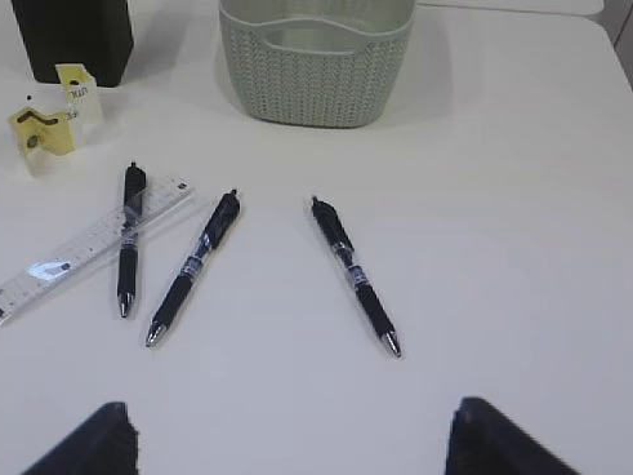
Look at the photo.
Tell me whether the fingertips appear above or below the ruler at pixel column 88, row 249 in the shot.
Below.
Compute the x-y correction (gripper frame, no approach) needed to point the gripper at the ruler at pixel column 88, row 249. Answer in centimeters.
Left by 13.1 cm, down by 8.4 cm.
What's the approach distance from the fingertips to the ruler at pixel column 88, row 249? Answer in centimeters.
30.8 cm.
